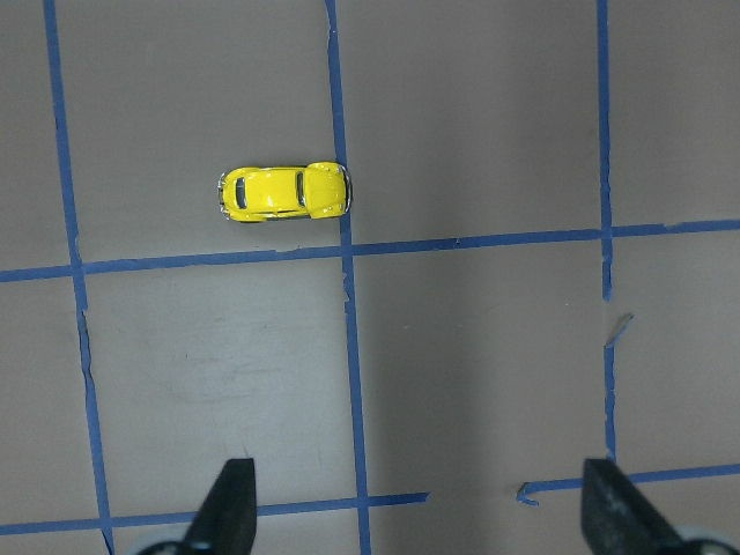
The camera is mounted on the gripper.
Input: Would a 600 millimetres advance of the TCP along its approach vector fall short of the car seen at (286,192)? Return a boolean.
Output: false
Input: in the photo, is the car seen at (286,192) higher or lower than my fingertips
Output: The car seen at (286,192) is higher in the photo.
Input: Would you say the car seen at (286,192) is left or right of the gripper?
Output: For the car seen at (286,192), it's left.
